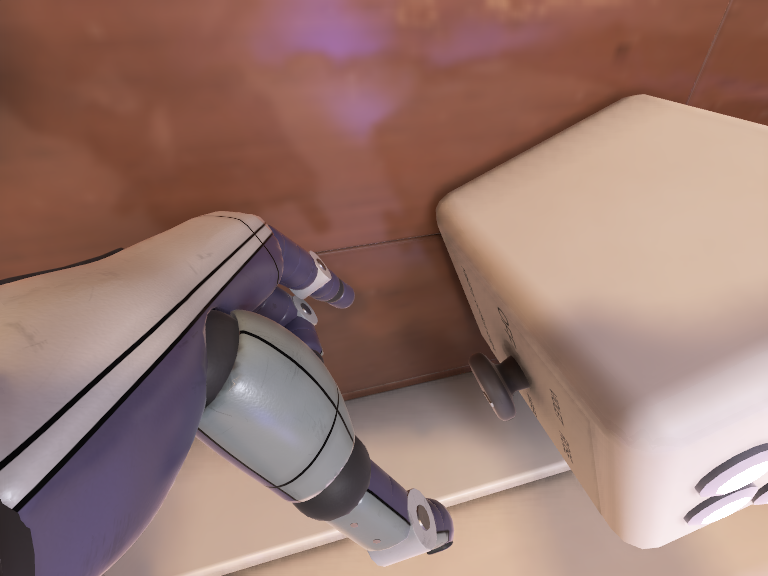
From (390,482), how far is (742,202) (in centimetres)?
15.8

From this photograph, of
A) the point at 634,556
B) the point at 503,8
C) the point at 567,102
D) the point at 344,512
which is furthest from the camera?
the point at 634,556

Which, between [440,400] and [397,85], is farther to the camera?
[440,400]

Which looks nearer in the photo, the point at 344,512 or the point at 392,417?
the point at 344,512

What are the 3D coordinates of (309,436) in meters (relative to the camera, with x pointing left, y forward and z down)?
(0.016, 0.084, 0.033)

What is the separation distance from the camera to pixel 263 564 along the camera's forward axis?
0.244 metres

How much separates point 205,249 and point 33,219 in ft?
0.522

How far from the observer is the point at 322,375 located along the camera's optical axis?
0.297 ft

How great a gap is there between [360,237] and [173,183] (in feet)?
0.338

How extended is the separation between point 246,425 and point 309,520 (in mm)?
214

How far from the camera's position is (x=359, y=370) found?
310mm

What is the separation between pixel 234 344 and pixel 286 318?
0.080 metres

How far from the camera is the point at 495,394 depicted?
189mm

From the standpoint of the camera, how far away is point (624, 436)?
112mm

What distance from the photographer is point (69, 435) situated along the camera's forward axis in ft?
0.156

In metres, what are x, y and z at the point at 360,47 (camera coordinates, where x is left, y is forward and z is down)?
(0.011, 0.177, -0.111)

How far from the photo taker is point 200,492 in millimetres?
266

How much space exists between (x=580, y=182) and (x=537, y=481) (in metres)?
0.217

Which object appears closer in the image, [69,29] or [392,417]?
[69,29]

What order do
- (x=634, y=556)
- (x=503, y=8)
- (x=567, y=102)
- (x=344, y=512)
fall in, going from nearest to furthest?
(x=344, y=512) → (x=503, y=8) → (x=567, y=102) → (x=634, y=556)

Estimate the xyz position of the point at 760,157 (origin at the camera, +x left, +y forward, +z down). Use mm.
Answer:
(-147, 150, -51)

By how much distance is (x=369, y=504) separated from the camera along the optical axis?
99 mm

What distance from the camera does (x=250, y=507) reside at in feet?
0.846
